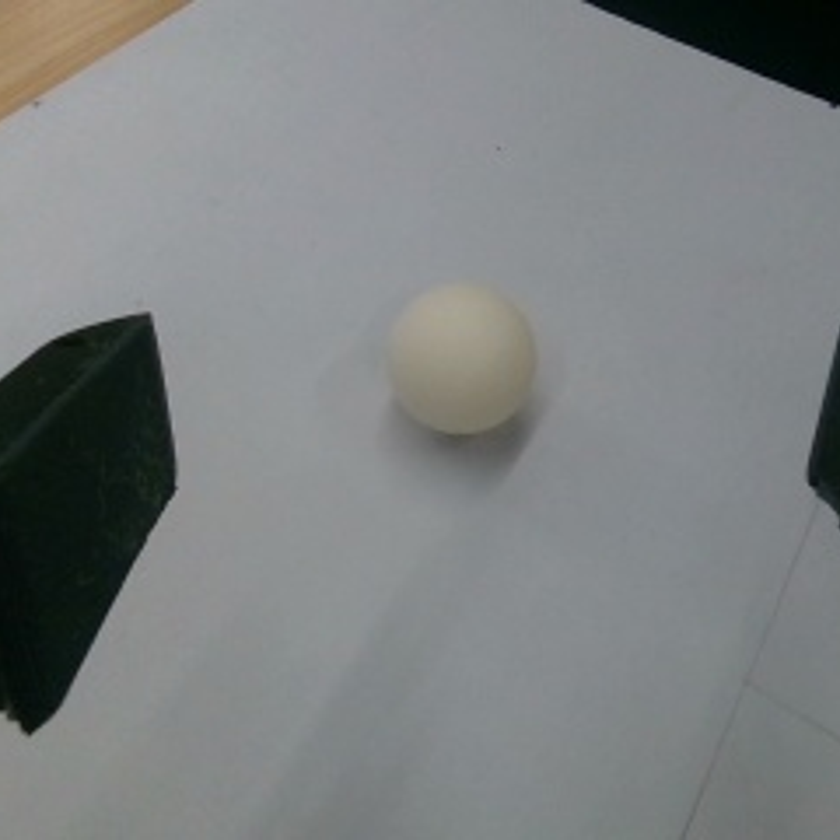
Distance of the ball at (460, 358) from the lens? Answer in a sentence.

The camera sees the ball at (460, 358) at a depth of 18.6 centimeters.

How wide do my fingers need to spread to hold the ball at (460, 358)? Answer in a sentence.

The real-world width of the ball at (460, 358) is close to 3.8 centimeters.

